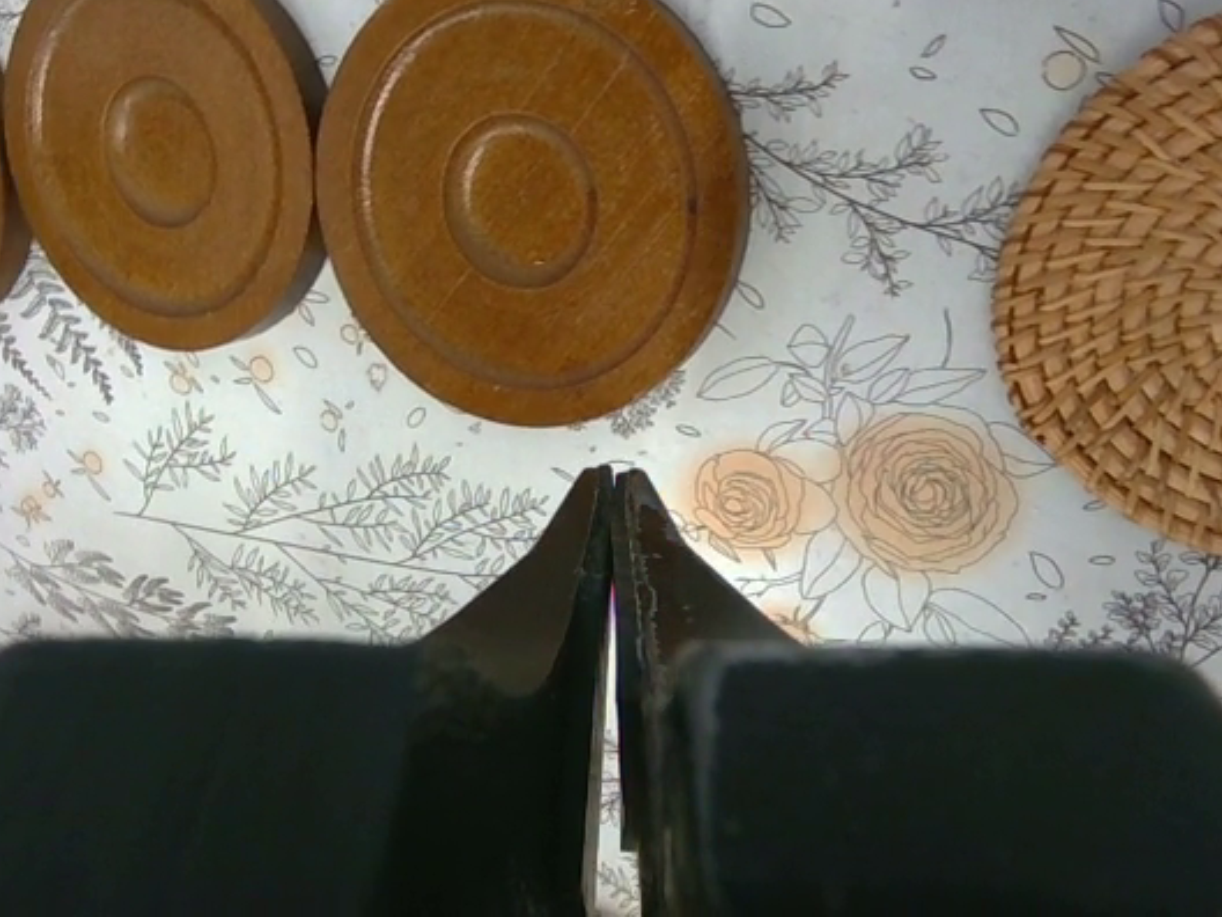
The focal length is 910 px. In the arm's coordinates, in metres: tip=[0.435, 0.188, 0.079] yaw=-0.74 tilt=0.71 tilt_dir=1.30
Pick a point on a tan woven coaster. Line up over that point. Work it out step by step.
Tan woven coaster: pixel (1174, 313)
Spot straight below the gripper: (729, 378)
Gap right in the picture ≈ 0.088 m
Gap up in the picture ≈ 0.022 m
Picture right, in the arm's axes = (cos(yaw), sin(yaw)) = (cos(-0.74), sin(-0.74)) = (0.738, -0.674)
Picture up, in the arm's axes = (-sin(yaw), cos(yaw)) = (0.674, 0.738)
Move = gap right × picture right + gap up × picture up = 0.088 × (0.738, -0.674) + 0.022 × (0.674, 0.738) = (0.080, -0.043) m
New position = tip + move = (0.435, 0.188) + (0.080, -0.043) = (0.515, 0.145) m
Length of the move = √(0.080² + (-0.043)²) = 0.091 m
Lined up to begin with (within 0.02 m)? 0.091 ≥ 0.02, so no
